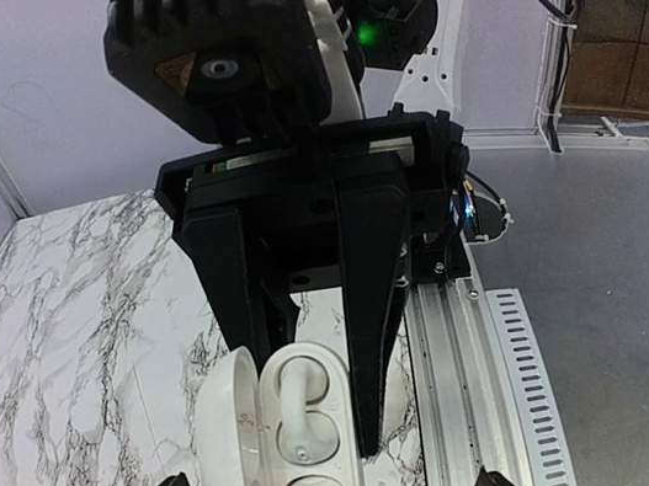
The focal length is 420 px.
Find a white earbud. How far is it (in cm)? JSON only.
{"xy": [309, 441], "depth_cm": 9.6}
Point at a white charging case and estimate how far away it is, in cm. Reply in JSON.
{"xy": [249, 479], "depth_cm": 8.6}
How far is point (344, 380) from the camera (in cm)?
10.3
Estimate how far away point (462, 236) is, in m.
0.473
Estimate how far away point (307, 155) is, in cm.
12.7
